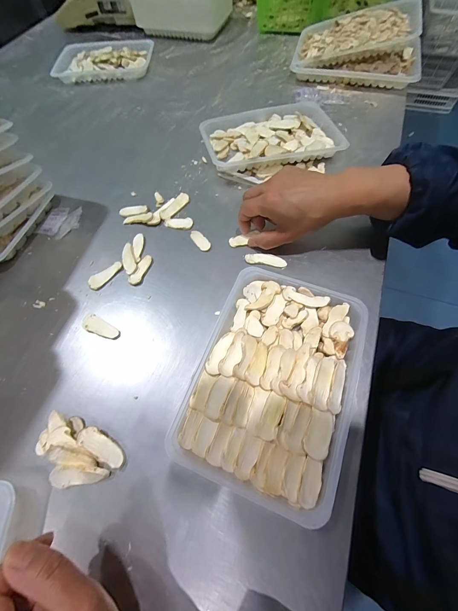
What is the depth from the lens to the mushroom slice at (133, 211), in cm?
42.1
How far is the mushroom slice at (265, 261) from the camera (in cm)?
36.4
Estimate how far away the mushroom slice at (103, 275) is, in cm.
36.7
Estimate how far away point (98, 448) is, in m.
0.26
